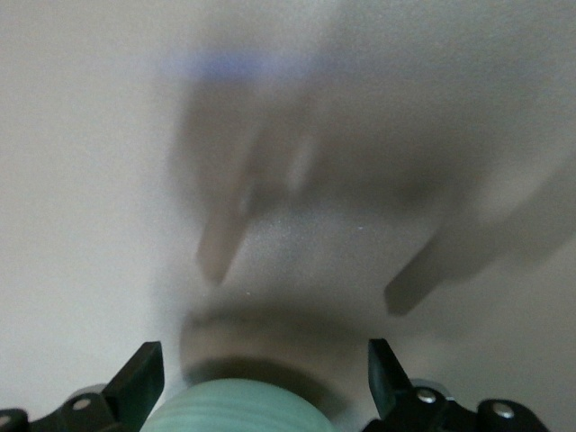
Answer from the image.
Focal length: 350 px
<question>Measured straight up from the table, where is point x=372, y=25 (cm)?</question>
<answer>0.0 centimetres</answer>
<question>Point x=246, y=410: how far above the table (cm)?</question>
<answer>3.4 centimetres</answer>
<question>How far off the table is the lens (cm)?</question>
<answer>12.2 centimetres</answer>
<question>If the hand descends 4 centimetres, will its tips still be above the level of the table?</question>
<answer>no</answer>
